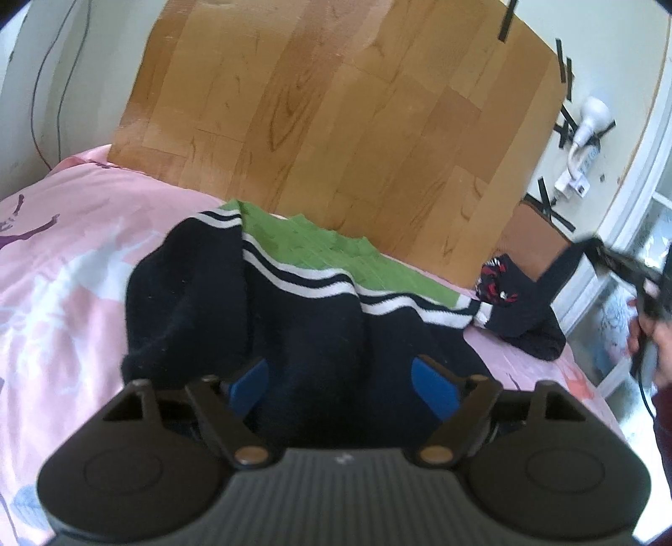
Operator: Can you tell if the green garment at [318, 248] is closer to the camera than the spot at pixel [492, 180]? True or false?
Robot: true
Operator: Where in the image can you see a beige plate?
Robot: not in frame
